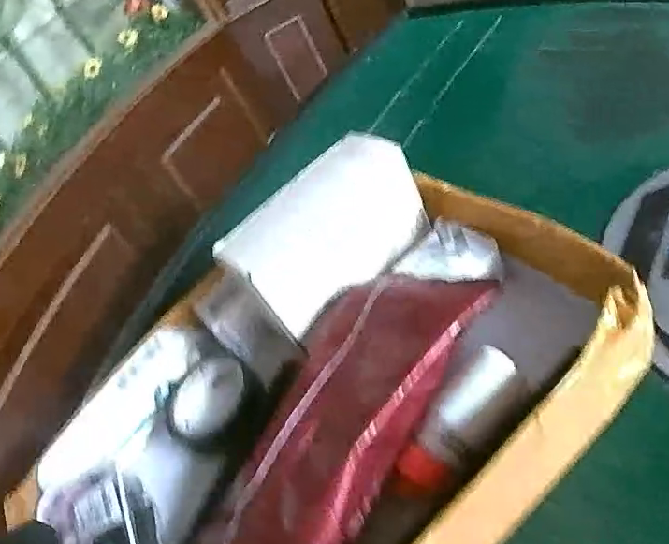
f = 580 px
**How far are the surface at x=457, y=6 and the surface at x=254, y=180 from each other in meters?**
0.341 meters

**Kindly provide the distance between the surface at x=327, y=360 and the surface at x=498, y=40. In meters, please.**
0.418 meters

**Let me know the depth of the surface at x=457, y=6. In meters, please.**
0.635 meters

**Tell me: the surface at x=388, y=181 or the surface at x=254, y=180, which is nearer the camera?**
The surface at x=388, y=181

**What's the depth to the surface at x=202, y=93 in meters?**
1.284 meters

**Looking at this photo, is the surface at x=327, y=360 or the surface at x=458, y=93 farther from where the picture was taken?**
The surface at x=458, y=93

